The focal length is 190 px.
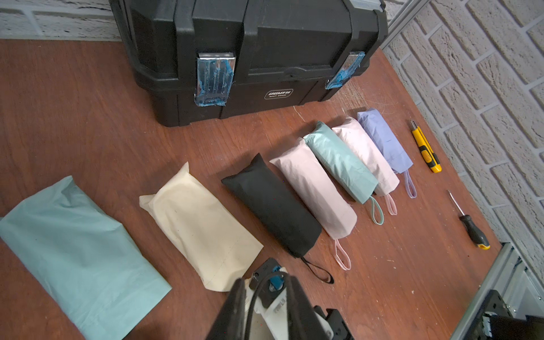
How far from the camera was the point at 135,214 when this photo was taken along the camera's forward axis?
0.844 ft

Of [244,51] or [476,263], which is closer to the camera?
[244,51]

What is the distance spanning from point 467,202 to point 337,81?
1.848 ft

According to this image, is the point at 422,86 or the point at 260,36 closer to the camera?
the point at 260,36

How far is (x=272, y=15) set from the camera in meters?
0.22

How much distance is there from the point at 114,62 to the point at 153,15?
0.737ft

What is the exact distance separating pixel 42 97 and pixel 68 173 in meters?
0.12

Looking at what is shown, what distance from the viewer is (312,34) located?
0.26m

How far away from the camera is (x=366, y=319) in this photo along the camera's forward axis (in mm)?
330

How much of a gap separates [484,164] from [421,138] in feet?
0.73

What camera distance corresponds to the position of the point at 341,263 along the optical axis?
0.34 m

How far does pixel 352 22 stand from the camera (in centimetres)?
28.4

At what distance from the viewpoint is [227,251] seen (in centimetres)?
26.9

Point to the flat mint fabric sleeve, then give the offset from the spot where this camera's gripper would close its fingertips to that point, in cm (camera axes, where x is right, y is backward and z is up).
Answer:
[76, 264], offset (-20.2, -10.6, -3.8)

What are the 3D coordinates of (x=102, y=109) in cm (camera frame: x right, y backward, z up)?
(-25.1, -28.8, 9.3)

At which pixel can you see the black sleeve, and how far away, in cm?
(274, 208), 29.7 cm

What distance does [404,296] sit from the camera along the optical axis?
37.5 cm

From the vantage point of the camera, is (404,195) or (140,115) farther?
(404,195)

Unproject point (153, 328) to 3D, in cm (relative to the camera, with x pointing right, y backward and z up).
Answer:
(-13.6, -22.6, -17.0)
